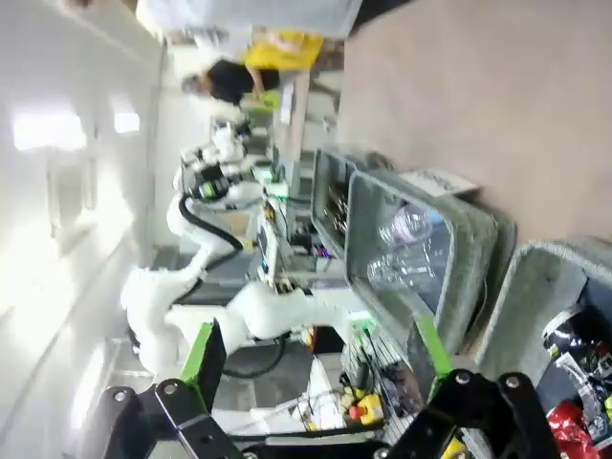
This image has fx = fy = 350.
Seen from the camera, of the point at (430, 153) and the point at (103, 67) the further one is the point at (103, 67).
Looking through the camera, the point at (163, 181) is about 5024 mm away.
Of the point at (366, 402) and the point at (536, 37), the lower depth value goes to the point at (536, 37).
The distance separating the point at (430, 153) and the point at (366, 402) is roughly 714 mm.
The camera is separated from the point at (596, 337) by 219 mm.
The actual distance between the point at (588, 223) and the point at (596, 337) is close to 109 mm.
